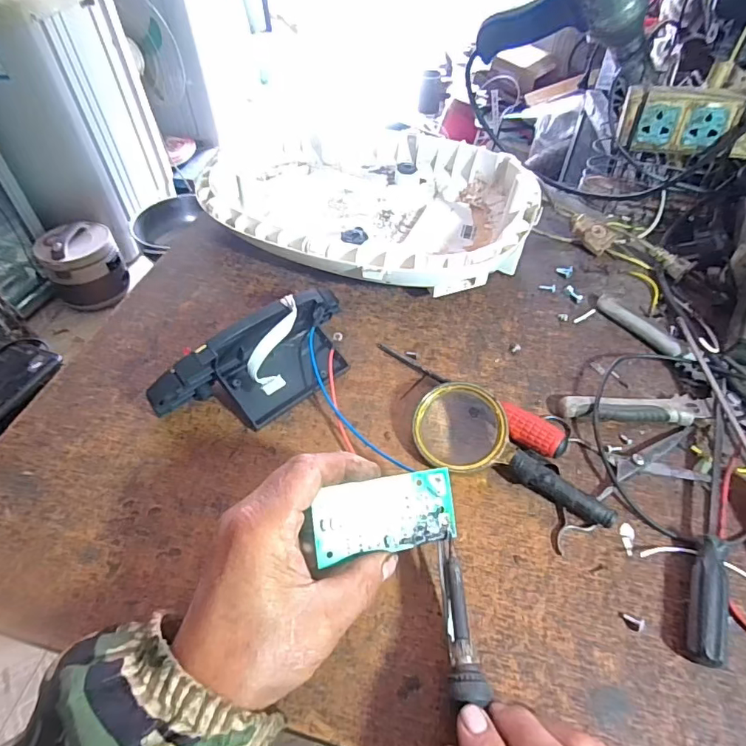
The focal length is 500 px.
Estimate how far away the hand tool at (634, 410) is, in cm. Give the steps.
Opposite edges: (558, 410), (710, 410)
Physical span parallel to the image plane ≈ 12.1 cm
Span in pixels = 710 - 558 = 152 px
Depth = focal length * physical span / span in pixels = 500 * 12.1 / 152 = 39.8 cm
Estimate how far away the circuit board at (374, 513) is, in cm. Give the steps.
Opposite edges: (313, 531), (454, 507)
Physical span parallel to the image plane ≈ 8.5 cm
Span in pixels = sqrt((454 - 313)^2 + (531 - 507)^2) = 143 px
Depth = focal length * physical span / span in pixels = 500 * 8.5 / 143 = 29.7 cm
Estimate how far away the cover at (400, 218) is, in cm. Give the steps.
Opposite edges: (207, 165), (527, 239)
Physical span parallel to the image plane ≈ 35.8 cm
Span in pixels = sqrt((527 - 207)^2 + (239 - 165)^2) = 328 px
Depth = focal length * physical span / span in pixels = 500 * 35.8 / 328 = 54.6 cm
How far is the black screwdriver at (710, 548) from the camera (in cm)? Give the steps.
Opposite edges: (720, 408), (703, 664)
Physical span parallel to the image plane ≈ 17.8 cm
Span in pixels = sqrt((720 - 703)^2 + (664 - 408)^2) = 257 px
Depth = focal length * physical span / span in pixels = 500 * 17.8 / 257 = 34.6 cm
